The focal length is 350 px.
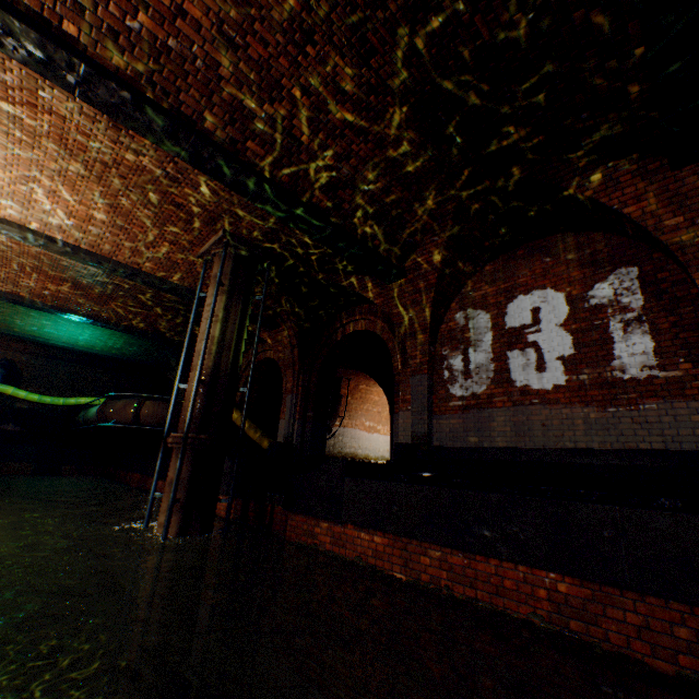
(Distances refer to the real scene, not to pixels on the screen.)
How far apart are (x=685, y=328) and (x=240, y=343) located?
7636mm

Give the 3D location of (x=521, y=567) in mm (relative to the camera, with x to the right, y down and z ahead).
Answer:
(1873, 2372, 3805)

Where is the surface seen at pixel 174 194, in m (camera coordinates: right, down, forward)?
(-3.27, -2.88, 6.51)

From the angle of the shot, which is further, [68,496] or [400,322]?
[68,496]

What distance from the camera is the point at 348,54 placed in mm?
4113

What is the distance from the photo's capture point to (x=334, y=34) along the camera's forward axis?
3.94 meters

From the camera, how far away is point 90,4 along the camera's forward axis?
3648 millimetres

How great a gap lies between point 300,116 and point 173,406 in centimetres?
583

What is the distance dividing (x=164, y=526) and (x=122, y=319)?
9091mm

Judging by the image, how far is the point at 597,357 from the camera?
575 centimetres

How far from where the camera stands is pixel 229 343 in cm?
729

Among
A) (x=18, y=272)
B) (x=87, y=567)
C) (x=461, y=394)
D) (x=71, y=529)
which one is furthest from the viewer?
(x=71, y=529)

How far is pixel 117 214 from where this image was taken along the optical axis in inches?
283

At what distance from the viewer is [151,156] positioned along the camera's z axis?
551cm

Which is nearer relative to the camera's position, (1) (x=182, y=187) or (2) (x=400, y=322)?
(1) (x=182, y=187)

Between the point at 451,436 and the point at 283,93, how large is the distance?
6.51 meters

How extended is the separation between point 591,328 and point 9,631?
1726 centimetres

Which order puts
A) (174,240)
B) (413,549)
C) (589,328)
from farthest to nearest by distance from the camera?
(174,240) → (589,328) → (413,549)

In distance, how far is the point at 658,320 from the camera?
5.32 metres

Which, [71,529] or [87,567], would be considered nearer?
[87,567]

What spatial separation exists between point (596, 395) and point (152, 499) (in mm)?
8096

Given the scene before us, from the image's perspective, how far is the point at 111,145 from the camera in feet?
17.9

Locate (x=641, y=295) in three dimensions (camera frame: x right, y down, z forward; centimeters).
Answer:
(464, -86, 555)
